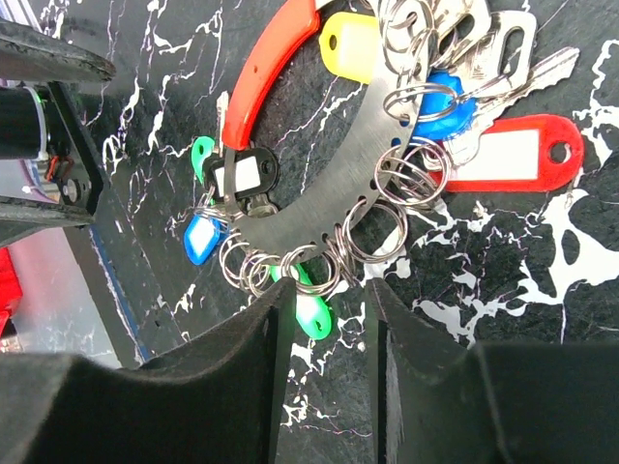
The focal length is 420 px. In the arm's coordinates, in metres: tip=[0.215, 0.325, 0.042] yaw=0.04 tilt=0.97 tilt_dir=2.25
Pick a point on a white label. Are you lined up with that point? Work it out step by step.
White label: at (507, 159)
Where the gripper would land if it went straight down: (373, 272)
Gap right in the image ≈ 0.053 m
Gap up in the image ≈ 0.043 m
Image right, in the arm's axes = (cos(yaw), sin(yaw)) = (cos(0.04), sin(0.04)) = (0.999, 0.040)
Image up, in the arm's axes = (-sin(yaw), cos(yaw)) = (-0.040, 0.999)
Move = gap right × image right + gap up × image up = 0.053 × (0.999, 0.040) + 0.043 × (-0.040, 0.999) = (0.051, 0.045) m
Target = tip + move = (0.215, 0.325) + (0.051, 0.045) = (0.266, 0.370) m
Length of the move = √(0.051² + 0.045²) = 0.068 m
Lined up (within 0.02 m)? 0.068 ≥ 0.02, so no
